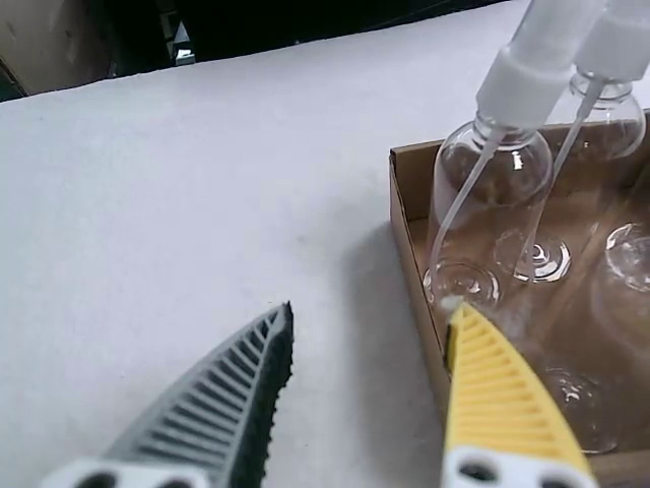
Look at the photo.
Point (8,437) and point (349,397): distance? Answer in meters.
0.156 m or so.
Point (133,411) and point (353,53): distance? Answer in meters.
0.322 m or so.
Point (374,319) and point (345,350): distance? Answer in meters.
0.022 m or so.
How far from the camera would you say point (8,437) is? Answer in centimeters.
Looks like 20.7 cm.
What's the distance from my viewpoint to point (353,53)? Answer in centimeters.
It's about 39.4 cm away.
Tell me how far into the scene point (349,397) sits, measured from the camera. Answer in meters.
I'd say 0.204 m.
